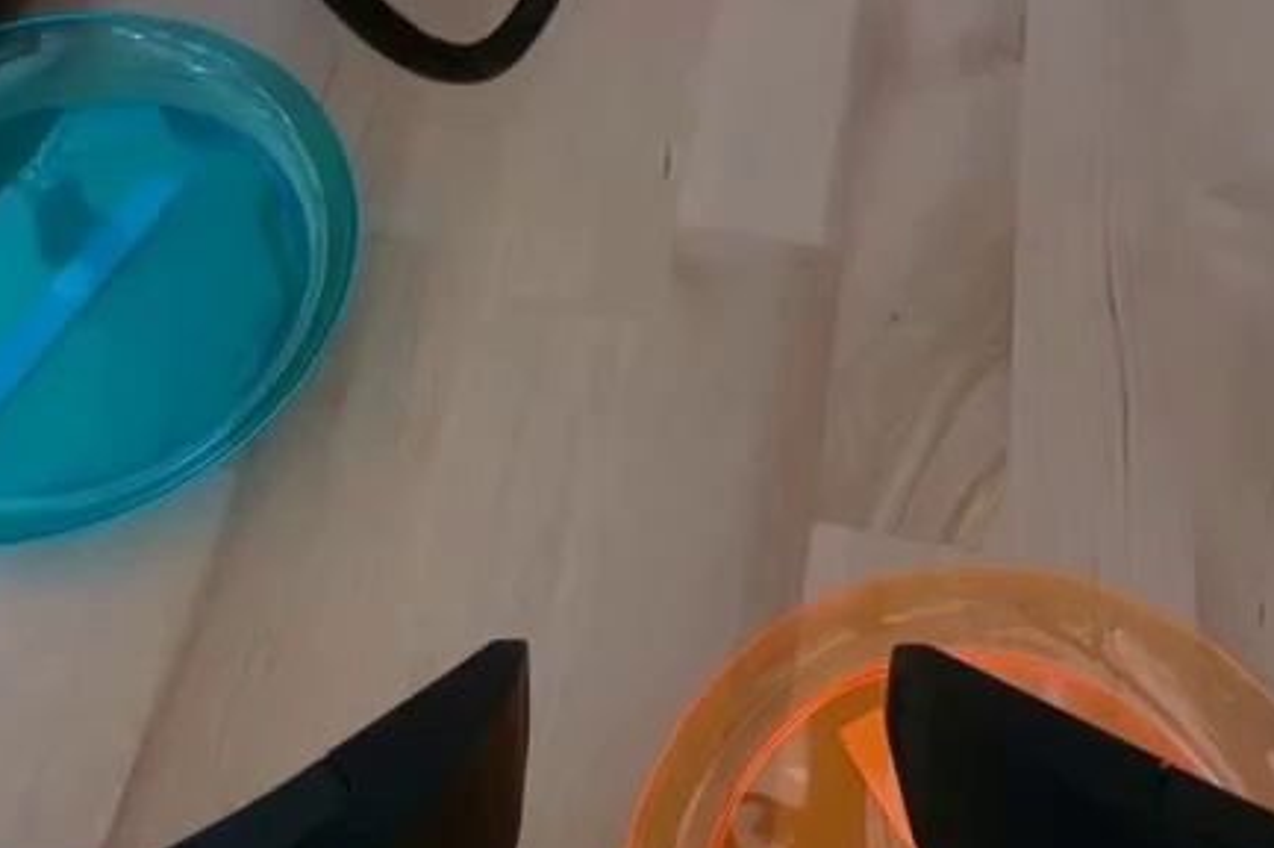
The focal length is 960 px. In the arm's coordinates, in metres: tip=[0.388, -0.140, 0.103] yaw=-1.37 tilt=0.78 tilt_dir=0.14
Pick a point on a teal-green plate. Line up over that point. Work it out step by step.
Teal-green plate: at (36, 269)
Where the gripper would land: (664, 820)
Error right in the image ≈ -0.161 m
Error up in the image ≈ 0.137 m
Image right, in the arm's axes = (cos(yaw), sin(yaw)) = (cos(-1.37), sin(-1.37)) = (0.199, -0.980)
Image up, in the arm's axes = (-sin(yaw), cos(yaw)) = (0.980, 0.199)
Move = error right × image right + error up × image up = -0.161 × (0.199, -0.980) + 0.137 × (0.980, 0.199) = (0.102, 0.185) m
Goal = tip + move = (0.388, -0.140) + (0.102, 0.185) = (0.490, 0.045) m
Distance to move = √(0.102² + 0.185²) = 0.211 m
Already lined up (within 0.02 m)? 0.211 ≥ 0.02, so no
